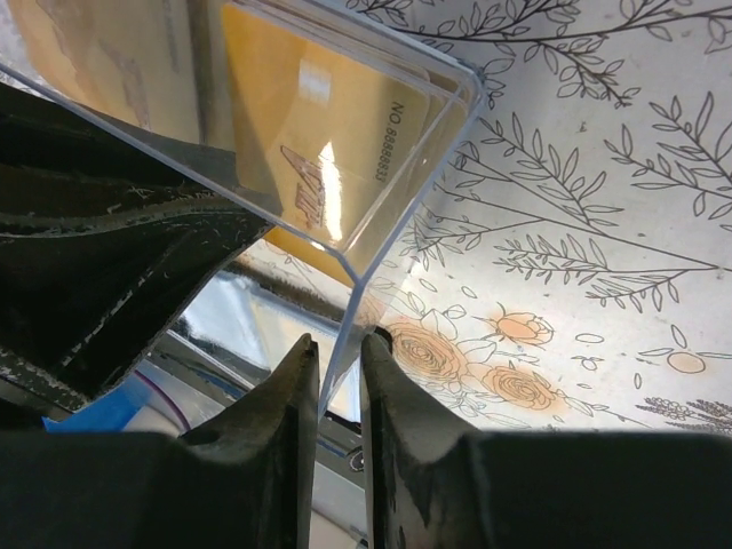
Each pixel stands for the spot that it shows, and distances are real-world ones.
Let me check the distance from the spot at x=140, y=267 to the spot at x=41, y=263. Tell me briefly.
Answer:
It comes to 1.0in.
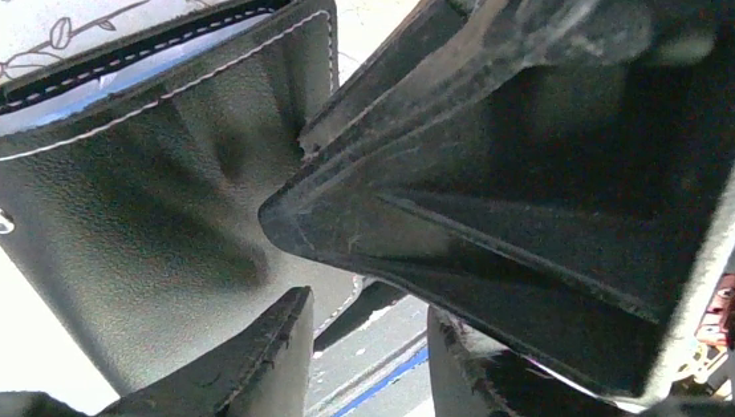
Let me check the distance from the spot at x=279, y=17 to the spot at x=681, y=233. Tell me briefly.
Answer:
It comes to 3.3in.
